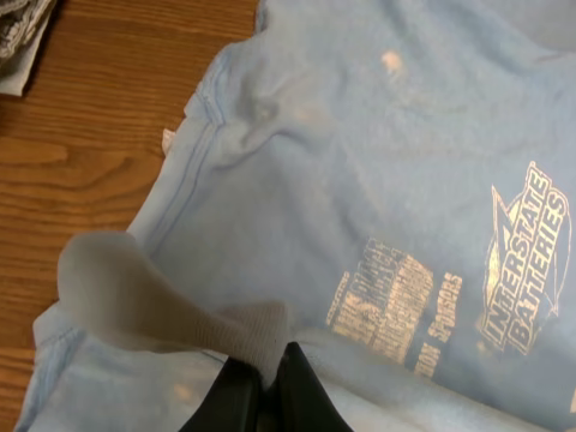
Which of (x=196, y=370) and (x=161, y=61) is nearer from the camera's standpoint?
(x=196, y=370)

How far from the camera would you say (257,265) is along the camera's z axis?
0.239 m

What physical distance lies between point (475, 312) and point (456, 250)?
0.133ft

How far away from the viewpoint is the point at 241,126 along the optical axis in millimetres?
249

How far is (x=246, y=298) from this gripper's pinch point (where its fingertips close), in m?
0.143

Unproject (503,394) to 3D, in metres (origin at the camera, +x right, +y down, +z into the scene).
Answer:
(0.133, 0.110, 0.245)

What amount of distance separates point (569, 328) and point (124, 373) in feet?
0.913

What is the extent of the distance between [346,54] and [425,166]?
0.301ft

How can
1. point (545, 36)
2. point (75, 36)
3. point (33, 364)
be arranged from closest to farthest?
point (33, 364)
point (75, 36)
point (545, 36)

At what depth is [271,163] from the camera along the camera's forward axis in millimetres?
249

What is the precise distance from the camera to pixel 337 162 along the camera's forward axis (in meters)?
0.254

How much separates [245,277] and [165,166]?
0.280 feet

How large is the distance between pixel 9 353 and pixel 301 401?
229 millimetres

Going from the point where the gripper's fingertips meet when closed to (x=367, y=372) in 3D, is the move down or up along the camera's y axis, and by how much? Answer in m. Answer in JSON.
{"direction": "down", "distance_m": 0.060}

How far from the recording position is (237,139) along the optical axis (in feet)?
0.814

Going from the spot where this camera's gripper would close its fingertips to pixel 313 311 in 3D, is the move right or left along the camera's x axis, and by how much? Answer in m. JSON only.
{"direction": "right", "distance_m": 0.021}

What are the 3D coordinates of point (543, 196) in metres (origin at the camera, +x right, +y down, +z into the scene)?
(0.170, -0.013, 0.266)

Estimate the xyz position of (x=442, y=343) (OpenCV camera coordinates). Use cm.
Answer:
(9.5, 7.9, 24.5)

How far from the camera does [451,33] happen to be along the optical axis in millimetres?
276

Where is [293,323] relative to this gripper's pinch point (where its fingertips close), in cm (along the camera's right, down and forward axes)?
(0.8, 3.1, 14.0)

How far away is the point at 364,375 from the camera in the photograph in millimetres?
236

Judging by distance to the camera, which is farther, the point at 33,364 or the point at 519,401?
the point at 519,401

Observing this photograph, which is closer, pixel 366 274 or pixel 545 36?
pixel 366 274

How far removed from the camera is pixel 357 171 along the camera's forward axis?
0.254 metres

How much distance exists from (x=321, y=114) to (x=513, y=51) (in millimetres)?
147

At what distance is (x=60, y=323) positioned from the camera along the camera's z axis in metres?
0.219

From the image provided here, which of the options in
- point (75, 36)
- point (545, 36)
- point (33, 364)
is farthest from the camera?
point (545, 36)
